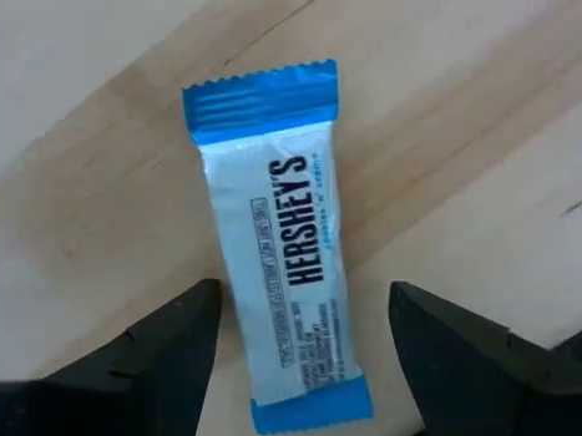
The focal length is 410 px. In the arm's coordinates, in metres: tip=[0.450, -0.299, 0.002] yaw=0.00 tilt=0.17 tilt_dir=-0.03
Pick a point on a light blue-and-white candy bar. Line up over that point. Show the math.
Light blue-and-white candy bar: pixel (283, 237)
Spot straight below the gripper: (305, 298)
Error right in the image ≈ -0.008 m
Error up in the image ≈ 0.021 m
Image right, in the arm's axes = (cos(yaw), sin(yaw)) = (cos(0.00), sin(0.00)) = (1.000, 0.000)
Image up, in the arm's axes = (-sin(yaw), cos(yaw)) = (0.000, 1.000)
Move = error right · image right + error up · image up = -0.008 · (1.000, 0.000) + 0.021 · (0.000, 1.000) = (-0.008, 0.021) m
Target = tip + move = (0.450, -0.299) + (-0.008, 0.021) = (0.442, -0.278) m
Distance to move = √((-0.008)² + 0.021²) = 0.022 m
Lined up to begin with (within 0.02 m)? 0.022 ≥ 0.02, so no
